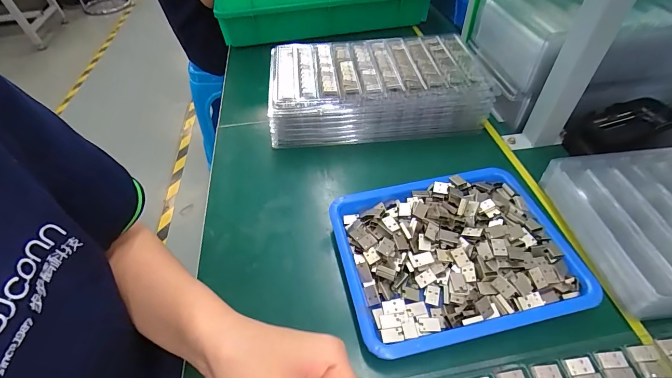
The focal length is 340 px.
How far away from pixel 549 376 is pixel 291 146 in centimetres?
37.9

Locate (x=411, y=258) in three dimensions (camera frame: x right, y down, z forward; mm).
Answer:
(73, 67, 329)

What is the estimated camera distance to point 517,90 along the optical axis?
1.443 feet

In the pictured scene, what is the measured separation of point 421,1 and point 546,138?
0.39 m

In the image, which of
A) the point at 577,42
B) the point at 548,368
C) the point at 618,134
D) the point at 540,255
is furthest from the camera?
the point at 618,134

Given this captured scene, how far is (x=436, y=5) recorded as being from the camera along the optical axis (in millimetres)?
712

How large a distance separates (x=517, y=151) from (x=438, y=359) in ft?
0.99

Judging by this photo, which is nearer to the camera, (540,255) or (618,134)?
(540,255)

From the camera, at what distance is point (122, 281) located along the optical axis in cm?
26.6

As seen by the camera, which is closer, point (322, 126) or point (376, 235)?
point (376, 235)

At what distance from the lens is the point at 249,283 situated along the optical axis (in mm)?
352

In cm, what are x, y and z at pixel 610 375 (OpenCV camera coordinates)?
(21.7, 14.7, 26.8)

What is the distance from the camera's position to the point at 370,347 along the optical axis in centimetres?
27.4

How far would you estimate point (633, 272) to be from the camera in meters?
0.31

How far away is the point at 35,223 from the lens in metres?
0.19

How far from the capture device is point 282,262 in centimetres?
35.6

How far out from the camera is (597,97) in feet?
1.45

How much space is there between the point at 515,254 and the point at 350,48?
0.38 metres

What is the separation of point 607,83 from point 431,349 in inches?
15.94

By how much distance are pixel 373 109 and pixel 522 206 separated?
212 mm

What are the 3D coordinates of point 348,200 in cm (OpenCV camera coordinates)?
(1.4, 1.3, 37.9)

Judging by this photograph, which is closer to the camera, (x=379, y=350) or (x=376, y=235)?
(x=379, y=350)

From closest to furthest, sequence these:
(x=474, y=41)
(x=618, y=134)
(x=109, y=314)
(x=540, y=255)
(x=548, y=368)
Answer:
(x=109, y=314)
(x=548, y=368)
(x=540, y=255)
(x=618, y=134)
(x=474, y=41)
